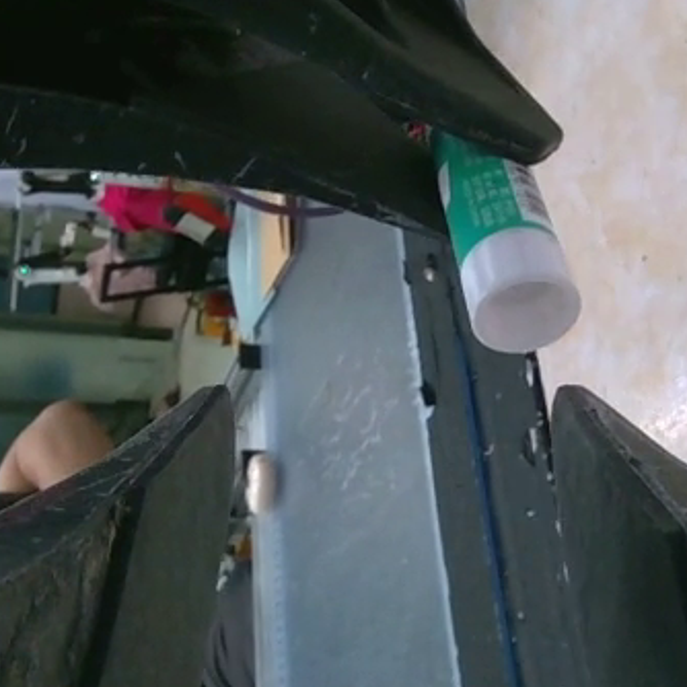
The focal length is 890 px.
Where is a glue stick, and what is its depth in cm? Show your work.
Pixel: (523, 299)
Edge pixels: (456, 248), (550, 224)
Size in pixels = √((550 - 456)² + (248 - 224)²) = 97 px
True size ≈ 1.8 cm
Depth = focal length · true size / size in pixels = 890 · 1.8 / 97 = 16.5 cm
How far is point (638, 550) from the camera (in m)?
0.090
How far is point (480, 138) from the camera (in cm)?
17.0
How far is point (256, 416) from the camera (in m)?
0.953
